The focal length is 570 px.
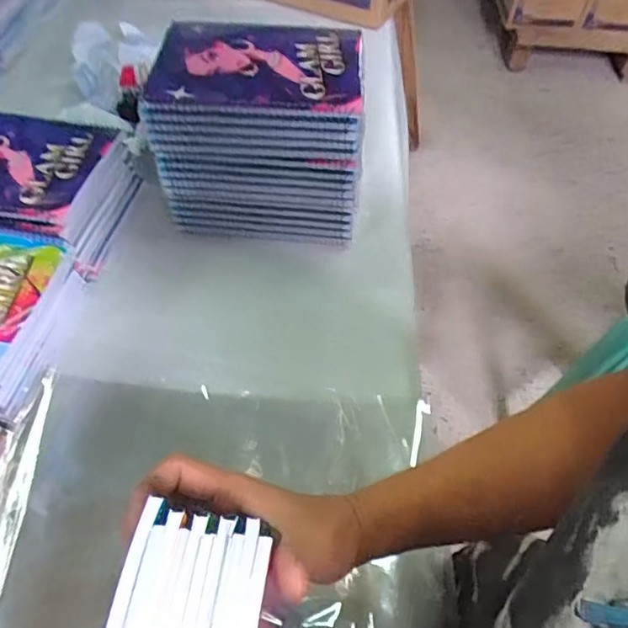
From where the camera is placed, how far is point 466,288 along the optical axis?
165.3 centimetres

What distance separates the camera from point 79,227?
555mm

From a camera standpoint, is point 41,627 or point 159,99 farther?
point 159,99

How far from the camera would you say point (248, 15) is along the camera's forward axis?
1.06 metres

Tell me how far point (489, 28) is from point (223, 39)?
7.470 ft

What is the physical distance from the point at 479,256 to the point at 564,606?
1.61 metres

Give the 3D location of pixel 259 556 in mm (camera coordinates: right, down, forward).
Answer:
(-23, 104, 244)

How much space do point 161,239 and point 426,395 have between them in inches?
38.95

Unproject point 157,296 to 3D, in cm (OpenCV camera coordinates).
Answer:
(-16.0, -1.8, 58.2)

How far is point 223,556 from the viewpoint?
24.4cm

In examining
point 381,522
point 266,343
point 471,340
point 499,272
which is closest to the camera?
point 381,522

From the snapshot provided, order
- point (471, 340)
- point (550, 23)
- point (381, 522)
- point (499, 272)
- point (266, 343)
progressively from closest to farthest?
point (381, 522)
point (266, 343)
point (471, 340)
point (499, 272)
point (550, 23)

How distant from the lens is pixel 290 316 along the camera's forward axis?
22.63 inches

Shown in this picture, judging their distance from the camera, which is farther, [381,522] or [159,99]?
[159,99]

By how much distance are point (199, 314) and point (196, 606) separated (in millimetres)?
366

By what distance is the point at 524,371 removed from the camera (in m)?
1.48

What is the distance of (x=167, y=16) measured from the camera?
1.05 meters

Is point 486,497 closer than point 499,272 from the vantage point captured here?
Yes

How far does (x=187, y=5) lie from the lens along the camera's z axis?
42.96 inches

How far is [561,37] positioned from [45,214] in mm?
2538

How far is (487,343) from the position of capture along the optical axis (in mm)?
1537

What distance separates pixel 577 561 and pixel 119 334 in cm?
44.7

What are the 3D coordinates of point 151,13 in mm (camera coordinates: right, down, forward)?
(-294, -546, 1029)
